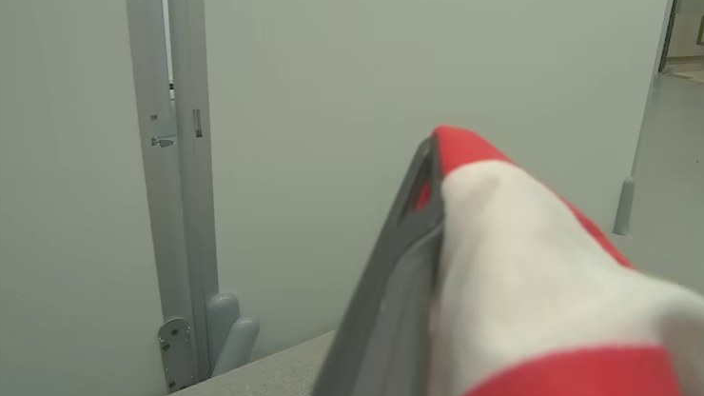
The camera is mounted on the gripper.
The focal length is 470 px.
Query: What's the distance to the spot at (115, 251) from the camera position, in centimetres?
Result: 58.6 centimetres
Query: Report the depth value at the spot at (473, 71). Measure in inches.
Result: 28.8 inches
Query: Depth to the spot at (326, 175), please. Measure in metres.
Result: 0.683 metres
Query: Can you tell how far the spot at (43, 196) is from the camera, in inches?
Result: 20.7 inches
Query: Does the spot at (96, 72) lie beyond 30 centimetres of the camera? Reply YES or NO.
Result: YES
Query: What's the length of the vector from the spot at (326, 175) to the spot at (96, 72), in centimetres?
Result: 30.3 centimetres
